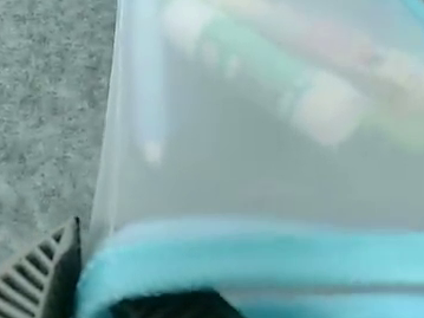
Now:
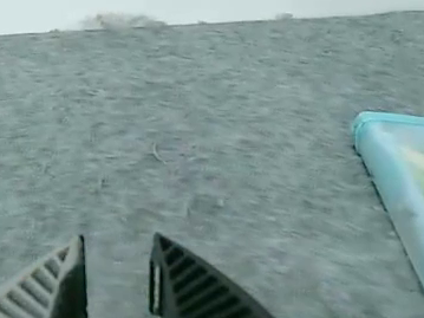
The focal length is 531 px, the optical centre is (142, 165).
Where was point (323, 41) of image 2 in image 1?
out of view
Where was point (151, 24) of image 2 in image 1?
out of view
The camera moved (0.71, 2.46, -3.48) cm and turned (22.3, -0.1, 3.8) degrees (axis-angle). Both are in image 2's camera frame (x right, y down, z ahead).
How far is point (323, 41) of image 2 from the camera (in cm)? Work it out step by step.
In image 1: out of view, so can't triangulate
Estimated depth ~ 42.9 cm
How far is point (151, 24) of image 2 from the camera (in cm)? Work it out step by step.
In image 1: out of view, so can't triangulate
Estimated depth ~ 46.3 cm
